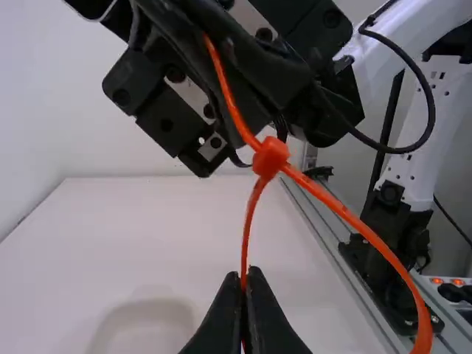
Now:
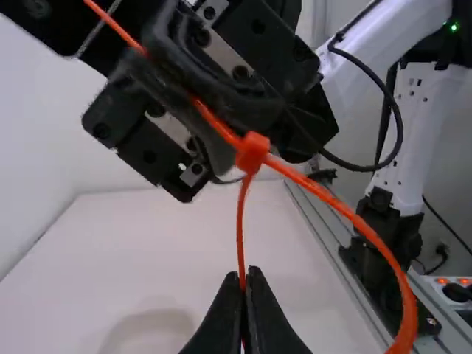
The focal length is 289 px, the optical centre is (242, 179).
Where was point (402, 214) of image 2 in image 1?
[412, 209]
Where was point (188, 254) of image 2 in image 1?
[183, 244]
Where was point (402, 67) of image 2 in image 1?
[424, 60]
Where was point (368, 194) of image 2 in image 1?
[378, 188]
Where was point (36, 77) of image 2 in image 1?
[27, 48]
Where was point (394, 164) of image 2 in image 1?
[408, 158]
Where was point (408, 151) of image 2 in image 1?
[425, 147]
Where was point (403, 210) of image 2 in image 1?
[413, 205]
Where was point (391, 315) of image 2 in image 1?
[395, 312]
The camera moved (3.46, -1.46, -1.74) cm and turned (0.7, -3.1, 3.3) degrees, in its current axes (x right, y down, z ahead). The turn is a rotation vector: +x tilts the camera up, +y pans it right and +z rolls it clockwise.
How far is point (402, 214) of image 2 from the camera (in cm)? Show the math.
Same point in image 1: (412, 209)
Lens distortion: small
Corrected for the turn = (412, 209) rotated by (-0.7, 3.1, -3.3) degrees = (436, 203)
Parallax in x = 436 - 402 = 34 px
Pixels from centre = 436 - 242 = 194 px
Depth = (focal length · move right - pixels from centre · move ahead) / parallax = (289 · 3.46 - 194 · (-1.74)) / 34 = (999.94 - (-337.56)) / 34 = 1337.5 / 34 = 39.3 cm
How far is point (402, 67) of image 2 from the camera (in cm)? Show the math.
Same point in image 1: (424, 60)
Lens distortion: small
Corrected for the turn = (424, 60) rotated by (-0.7, 3.1, -3.3) degrees = (438, 49)
Parallax in x = 438 - 402 = 36 px
Pixels from centre = 438 - 242 = 196 px
Depth = (focal length · move right - pixels from centre · move ahead) / parallax = (289 · 3.46 - 196 · (-1.74)) / 36 = (999.94 - (-341.04)) / 36 = 1340.98 / 36 = 37.2 cm
